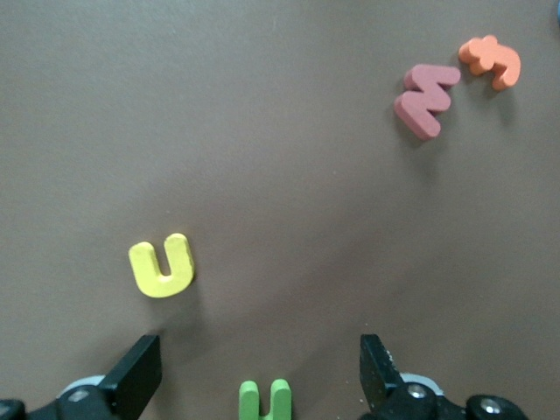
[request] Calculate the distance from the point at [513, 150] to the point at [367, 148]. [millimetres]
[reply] ~80mm
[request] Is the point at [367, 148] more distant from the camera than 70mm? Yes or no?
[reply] yes
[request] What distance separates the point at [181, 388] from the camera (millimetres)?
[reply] ~149mm
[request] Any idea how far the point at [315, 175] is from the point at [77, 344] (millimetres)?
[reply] ~126mm
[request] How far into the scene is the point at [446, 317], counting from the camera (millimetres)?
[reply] ~170mm
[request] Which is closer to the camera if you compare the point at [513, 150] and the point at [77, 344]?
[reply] the point at [77, 344]
